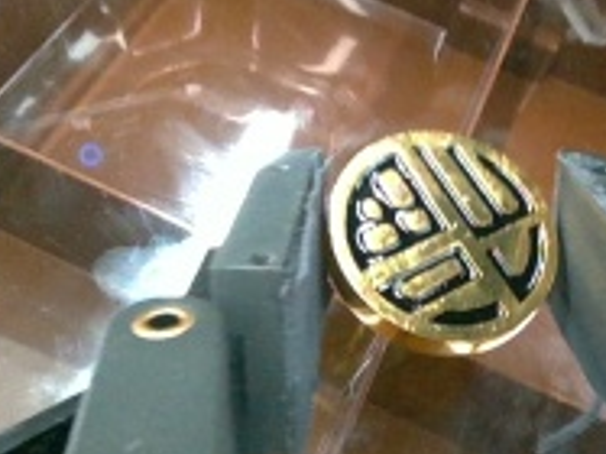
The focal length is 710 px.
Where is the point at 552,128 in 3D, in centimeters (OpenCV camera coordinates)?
(7.9, -3.1, 21.3)

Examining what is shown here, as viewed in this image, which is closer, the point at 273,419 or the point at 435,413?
the point at 273,419

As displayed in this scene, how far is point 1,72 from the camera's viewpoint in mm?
200

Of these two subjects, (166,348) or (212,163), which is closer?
(166,348)

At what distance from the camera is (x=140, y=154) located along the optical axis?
0.664 ft

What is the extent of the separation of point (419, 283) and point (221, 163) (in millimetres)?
122

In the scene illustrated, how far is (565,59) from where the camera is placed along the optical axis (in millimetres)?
212

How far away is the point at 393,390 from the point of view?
0.173 m

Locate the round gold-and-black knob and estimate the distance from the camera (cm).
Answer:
(439, 244), 9.2 cm

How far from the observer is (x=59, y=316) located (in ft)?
0.586

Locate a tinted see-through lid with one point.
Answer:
(95,89)

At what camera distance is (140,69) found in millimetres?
214

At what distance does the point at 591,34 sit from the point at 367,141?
7.5 cm

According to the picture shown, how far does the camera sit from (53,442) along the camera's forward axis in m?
0.072

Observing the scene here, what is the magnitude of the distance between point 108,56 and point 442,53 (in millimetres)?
104

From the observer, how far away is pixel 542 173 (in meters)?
0.207

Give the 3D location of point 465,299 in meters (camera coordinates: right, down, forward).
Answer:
(0.021, 0.009, 0.089)

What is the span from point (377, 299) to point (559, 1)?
14.7cm

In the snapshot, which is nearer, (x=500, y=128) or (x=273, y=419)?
(x=273, y=419)
